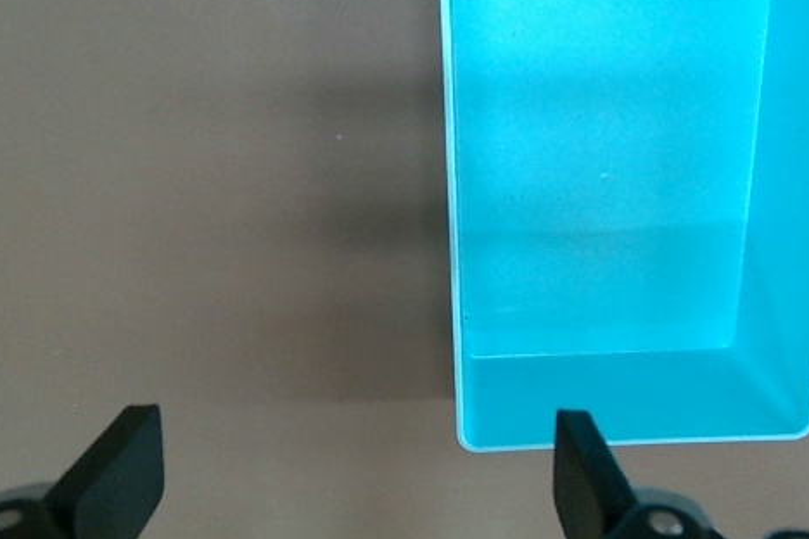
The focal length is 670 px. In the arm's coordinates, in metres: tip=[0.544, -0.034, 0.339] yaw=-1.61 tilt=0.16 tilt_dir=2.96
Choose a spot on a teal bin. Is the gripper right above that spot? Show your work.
Teal bin: pixel (656, 107)
Spot straight below the gripper: (398, 141)
Gap right in the picture ≈ 0.186 m
Gap up in the picture ≈ 0.023 m
Picture right, in the arm's axes = (cos(yaw), sin(yaw)) = (cos(-1.61), sin(-1.61)) = (-0.039, -0.999)
Picture up, in the arm's axes = (-sin(yaw), cos(yaw)) = (0.999, -0.039)
Move = gap right × picture right + gap up × picture up = 0.186 × (-0.039, -0.999) + 0.023 × (0.999, -0.039) = (0.016, -0.187) m
Goal = tip + move = (0.544, -0.034) + (0.016, -0.187) = (0.560, -0.221) m
Distance to move = √(0.016² + (-0.187)²) = 0.188 m
Lined up (within 0.02 m)? 0.188 ≥ 0.02, so no
